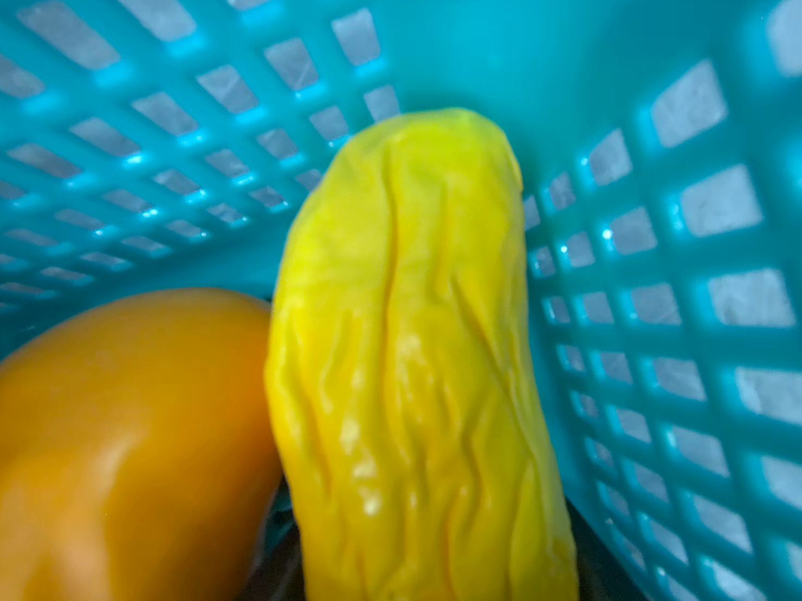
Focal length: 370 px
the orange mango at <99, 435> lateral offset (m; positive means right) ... -0.07
